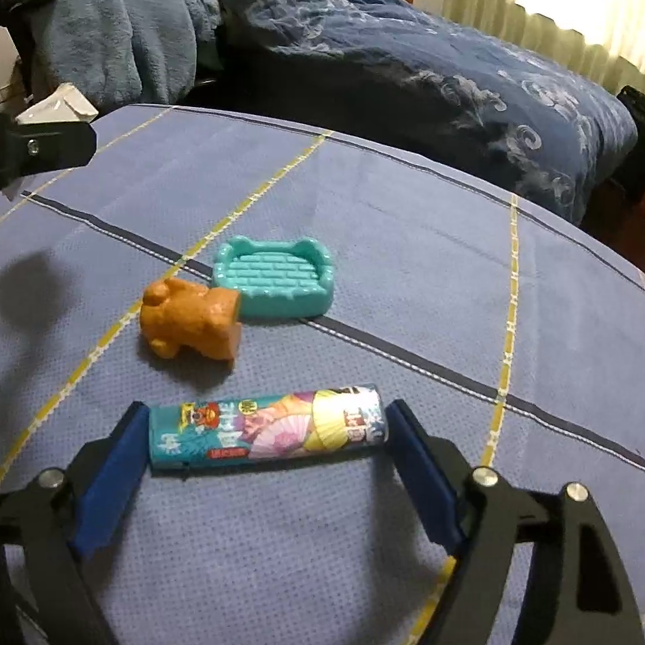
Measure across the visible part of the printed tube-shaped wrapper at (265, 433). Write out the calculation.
True span ≈ 2.1 cm
Edge pixels: (262, 397), (269, 462)
Span in the image = √((269 - 262)² + (462 - 397)²) = 65 px
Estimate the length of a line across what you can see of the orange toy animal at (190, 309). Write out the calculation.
True span ≈ 2.5 cm
Edge pixels: (188, 349), (192, 282)
Span in the image = √((192 - 188)² + (349 - 282)²) = 67 px
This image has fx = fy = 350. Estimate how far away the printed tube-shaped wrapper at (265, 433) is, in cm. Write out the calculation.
Depth = focal length · true span / span in the image = 350 · 2.1 / 65 = 11.3 cm
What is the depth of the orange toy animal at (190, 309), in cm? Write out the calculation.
Depth = focal length · true span / span in the image = 350 · 2.5 / 67 = 13.1 cm
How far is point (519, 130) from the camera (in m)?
0.26
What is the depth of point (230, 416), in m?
0.11
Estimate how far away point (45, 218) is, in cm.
19.3
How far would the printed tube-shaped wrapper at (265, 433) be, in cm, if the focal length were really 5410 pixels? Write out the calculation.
Depth = focal length · true span / span in the image = 5410 · 2.1 / 65 = 174.8 cm
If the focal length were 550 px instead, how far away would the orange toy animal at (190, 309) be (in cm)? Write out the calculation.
Depth = focal length · true span / span in the image = 550 · 2.5 / 67 = 20.5 cm
